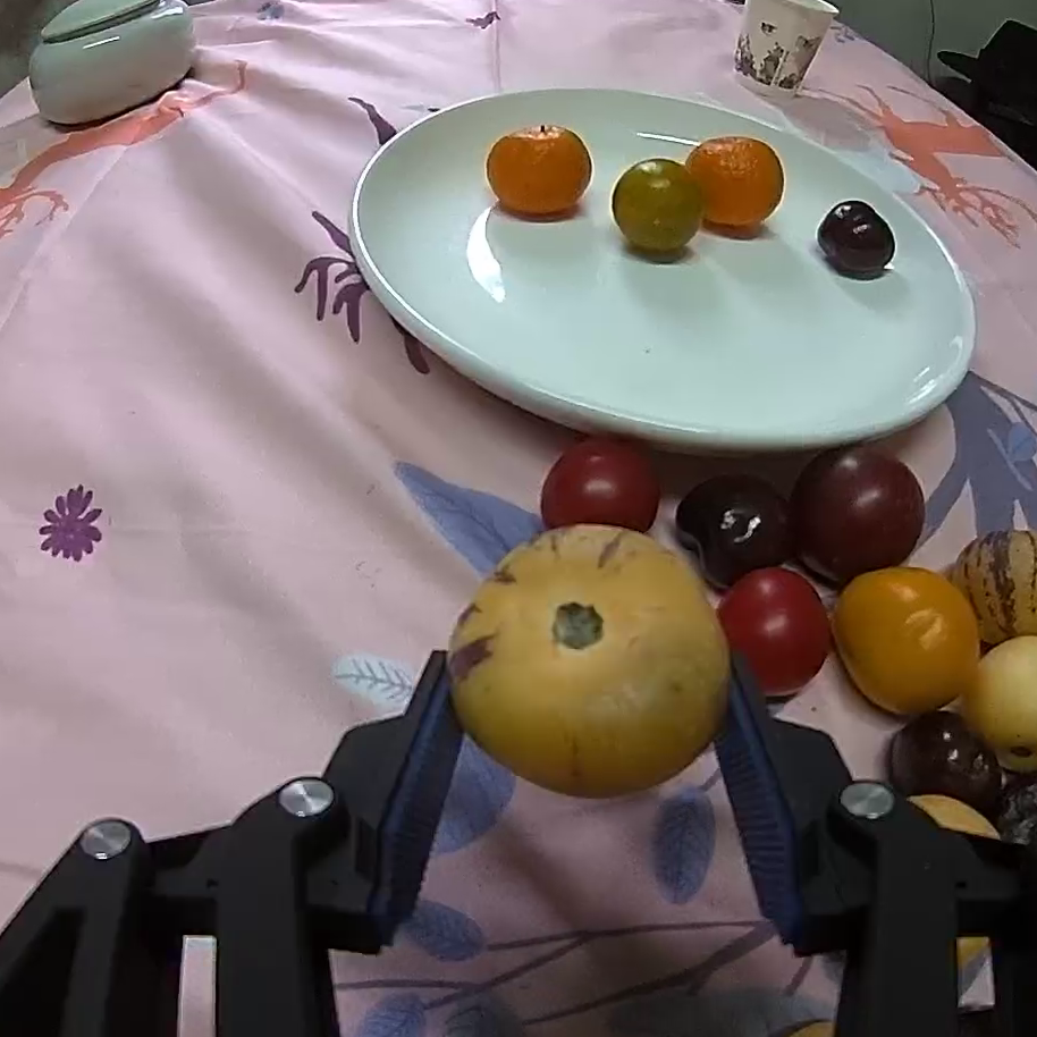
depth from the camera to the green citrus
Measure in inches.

10

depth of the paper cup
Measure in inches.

16

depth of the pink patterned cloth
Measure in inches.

8

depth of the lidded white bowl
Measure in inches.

13

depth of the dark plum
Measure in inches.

11

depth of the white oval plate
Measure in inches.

9

